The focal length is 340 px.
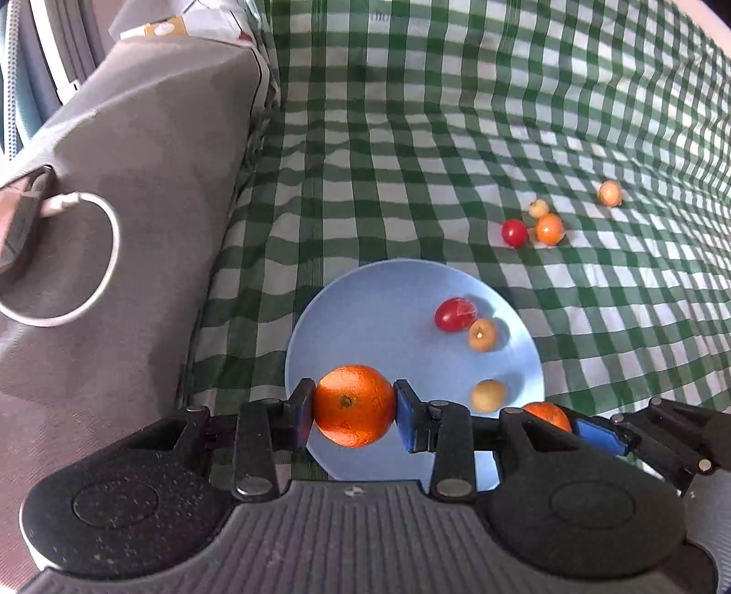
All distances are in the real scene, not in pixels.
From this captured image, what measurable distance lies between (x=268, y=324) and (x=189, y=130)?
6.60 inches

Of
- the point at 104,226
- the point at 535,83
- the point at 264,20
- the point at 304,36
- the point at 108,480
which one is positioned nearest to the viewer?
the point at 108,480

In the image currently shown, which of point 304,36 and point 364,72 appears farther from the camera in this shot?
point 364,72

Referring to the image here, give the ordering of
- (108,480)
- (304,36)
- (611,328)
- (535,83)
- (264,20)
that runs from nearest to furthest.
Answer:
(108,480) → (611,328) → (264,20) → (304,36) → (535,83)

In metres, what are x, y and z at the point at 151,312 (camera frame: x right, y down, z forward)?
(-0.113, 0.004, 0.164)

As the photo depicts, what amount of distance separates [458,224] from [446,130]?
0.189 m

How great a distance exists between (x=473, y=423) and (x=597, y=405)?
0.770ft

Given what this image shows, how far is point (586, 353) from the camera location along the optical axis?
26.6cm

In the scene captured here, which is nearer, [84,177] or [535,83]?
[84,177]

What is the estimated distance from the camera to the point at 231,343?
0.243m

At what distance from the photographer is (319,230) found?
31.3 cm

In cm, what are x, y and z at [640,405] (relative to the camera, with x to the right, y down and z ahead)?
(27.8, 10.0, 23.4)

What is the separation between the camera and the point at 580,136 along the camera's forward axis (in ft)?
1.514

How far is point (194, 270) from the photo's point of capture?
8.87 inches

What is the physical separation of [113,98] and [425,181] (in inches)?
12.96

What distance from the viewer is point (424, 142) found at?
40.9 centimetres

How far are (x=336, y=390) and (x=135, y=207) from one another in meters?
0.156

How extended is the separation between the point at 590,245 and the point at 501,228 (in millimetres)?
129

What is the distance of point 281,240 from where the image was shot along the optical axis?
0.301 meters

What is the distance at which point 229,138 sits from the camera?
0.287 meters

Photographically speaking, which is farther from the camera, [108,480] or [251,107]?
[251,107]

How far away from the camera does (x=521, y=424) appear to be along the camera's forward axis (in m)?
0.085

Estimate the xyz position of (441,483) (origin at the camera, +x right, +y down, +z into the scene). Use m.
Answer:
(0.017, 0.036, 0.061)
